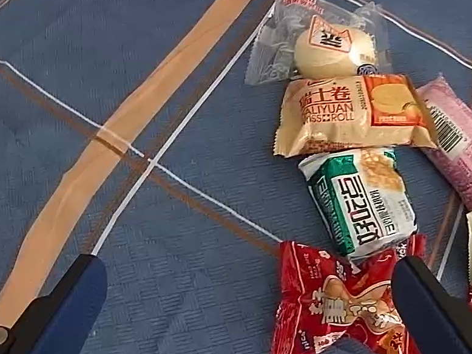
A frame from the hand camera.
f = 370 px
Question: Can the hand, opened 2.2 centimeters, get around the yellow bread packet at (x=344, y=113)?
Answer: No

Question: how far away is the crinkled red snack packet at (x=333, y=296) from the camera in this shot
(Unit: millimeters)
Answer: The camera is 168 millimeters from the crinkled red snack packet at (x=333, y=296).

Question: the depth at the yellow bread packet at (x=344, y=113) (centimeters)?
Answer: Looks like 21.0 centimeters.

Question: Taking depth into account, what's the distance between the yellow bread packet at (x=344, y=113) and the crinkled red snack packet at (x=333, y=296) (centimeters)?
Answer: I'd say 10.3 centimeters.

